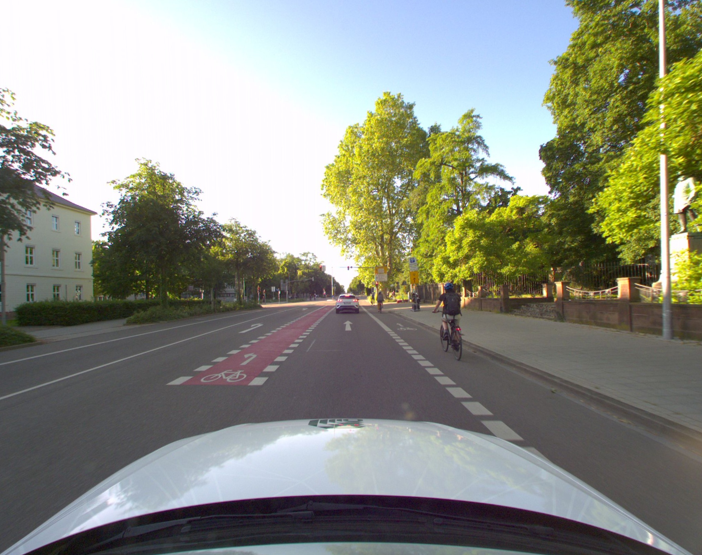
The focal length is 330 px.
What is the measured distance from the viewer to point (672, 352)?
6.79 m

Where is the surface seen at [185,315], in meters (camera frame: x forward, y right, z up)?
(26.04, -13.41, -3.06)

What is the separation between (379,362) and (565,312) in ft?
30.2

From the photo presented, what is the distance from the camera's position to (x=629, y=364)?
616cm

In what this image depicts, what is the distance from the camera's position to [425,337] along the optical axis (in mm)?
11024

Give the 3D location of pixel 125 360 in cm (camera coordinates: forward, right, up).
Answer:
(773, -551, -201)

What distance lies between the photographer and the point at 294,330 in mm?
13917

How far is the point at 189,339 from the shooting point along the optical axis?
456 inches

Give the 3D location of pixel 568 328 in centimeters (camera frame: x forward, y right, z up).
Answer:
(1080, 676, -159)

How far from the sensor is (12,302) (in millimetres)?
31681

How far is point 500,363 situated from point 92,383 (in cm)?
787

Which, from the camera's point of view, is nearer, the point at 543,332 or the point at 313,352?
the point at 313,352

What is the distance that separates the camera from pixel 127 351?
9304 millimetres

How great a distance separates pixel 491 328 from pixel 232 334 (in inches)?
380

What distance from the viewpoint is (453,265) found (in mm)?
24101

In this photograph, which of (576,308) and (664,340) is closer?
(664,340)

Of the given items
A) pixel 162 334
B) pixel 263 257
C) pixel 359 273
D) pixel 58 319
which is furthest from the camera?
pixel 359 273

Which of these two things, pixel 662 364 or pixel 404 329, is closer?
pixel 662 364

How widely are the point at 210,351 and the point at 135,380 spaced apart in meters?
3.09

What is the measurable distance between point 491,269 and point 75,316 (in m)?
29.5

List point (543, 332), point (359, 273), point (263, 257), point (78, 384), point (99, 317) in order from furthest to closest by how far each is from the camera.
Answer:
point (359, 273) > point (263, 257) > point (99, 317) > point (543, 332) > point (78, 384)

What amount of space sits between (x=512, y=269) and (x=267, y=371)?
18.2 m

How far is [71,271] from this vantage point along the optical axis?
38813 millimetres
